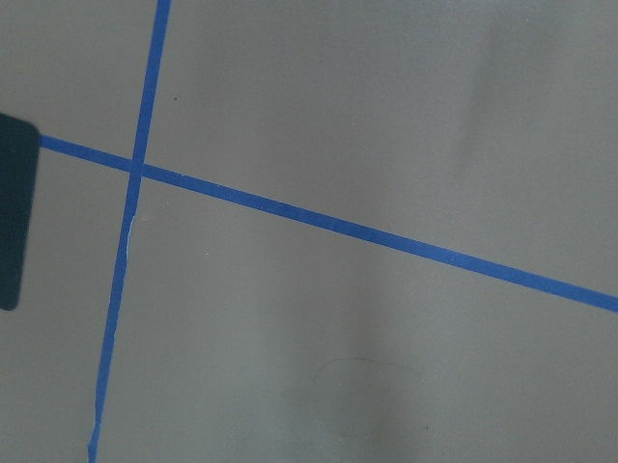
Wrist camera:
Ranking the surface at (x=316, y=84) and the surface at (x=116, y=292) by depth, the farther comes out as the surface at (x=116, y=292).
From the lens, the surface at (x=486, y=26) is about 27.5 centimeters away.
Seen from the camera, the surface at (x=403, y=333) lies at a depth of 32.6 centimeters.
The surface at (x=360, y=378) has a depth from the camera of 33.9 centimeters.
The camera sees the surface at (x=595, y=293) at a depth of 29.6 centimeters.
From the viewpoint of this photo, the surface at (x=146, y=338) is 36.6 centimeters away.
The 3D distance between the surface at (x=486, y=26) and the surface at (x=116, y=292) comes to 33.1 centimeters.
